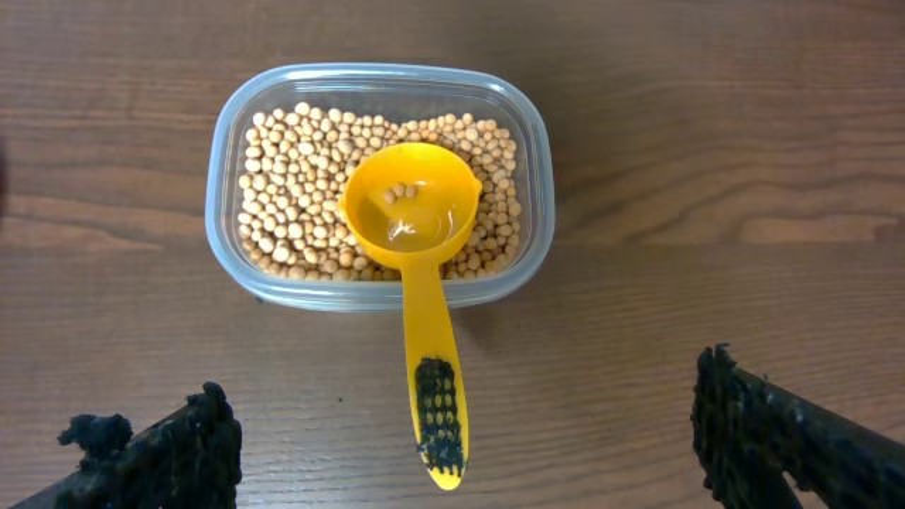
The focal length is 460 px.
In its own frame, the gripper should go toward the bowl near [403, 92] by 0.024 metres to the left and 0.048 metres up.
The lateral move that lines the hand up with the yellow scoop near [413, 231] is 0.019 metres to the left.
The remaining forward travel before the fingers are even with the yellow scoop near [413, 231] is 0.151 metres.
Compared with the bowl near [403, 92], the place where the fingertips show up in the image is lower.
